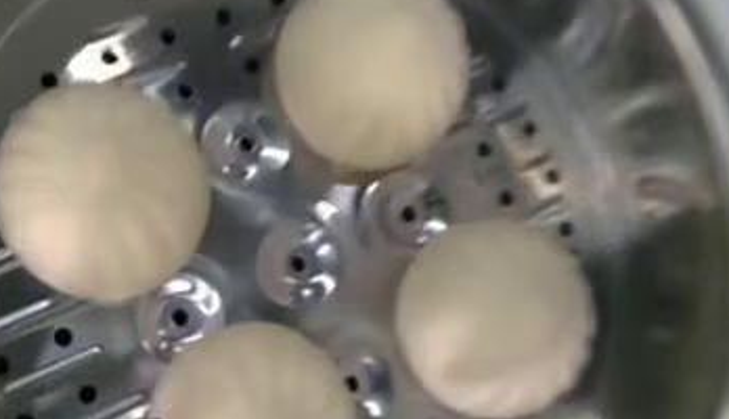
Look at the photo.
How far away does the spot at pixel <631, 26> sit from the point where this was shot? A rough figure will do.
The spot at pixel <631, 26> sits about 0.26 m away.
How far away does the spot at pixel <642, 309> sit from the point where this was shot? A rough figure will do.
The spot at pixel <642, 309> sits about 0.27 m away.
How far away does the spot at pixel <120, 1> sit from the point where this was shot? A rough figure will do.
The spot at pixel <120, 1> sits about 0.27 m away.
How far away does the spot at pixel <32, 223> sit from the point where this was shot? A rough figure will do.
The spot at pixel <32, 223> sits about 0.20 m away.
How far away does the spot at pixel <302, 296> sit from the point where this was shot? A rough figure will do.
The spot at pixel <302, 296> sits about 0.27 m away.
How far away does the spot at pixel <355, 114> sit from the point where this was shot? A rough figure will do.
The spot at pixel <355, 114> sits about 0.25 m away.
